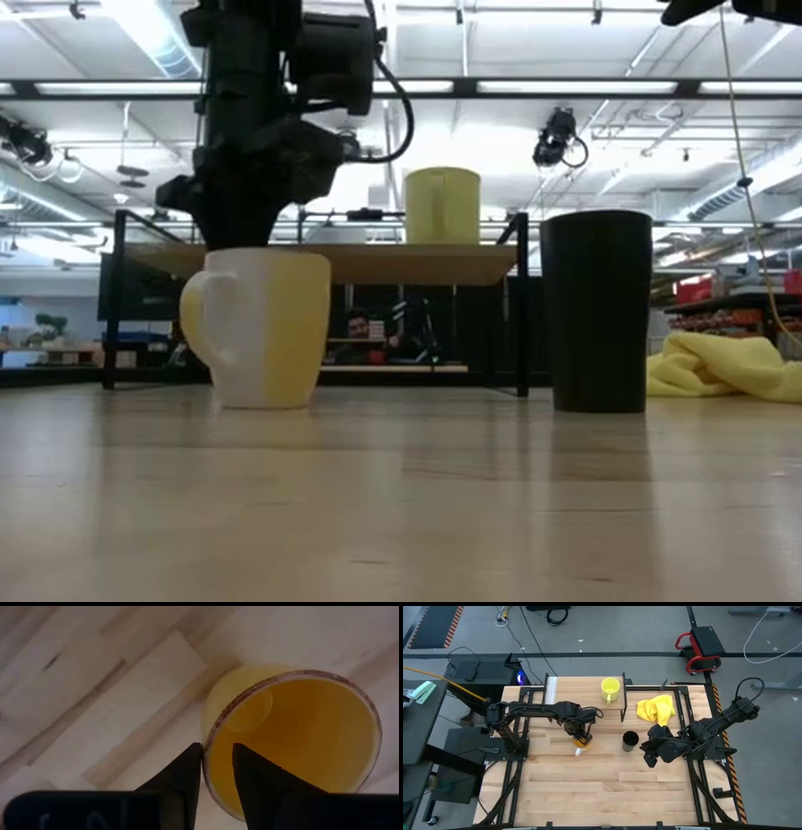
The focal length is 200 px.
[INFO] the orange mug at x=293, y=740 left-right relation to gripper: Right
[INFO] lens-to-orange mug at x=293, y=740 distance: 6 inches
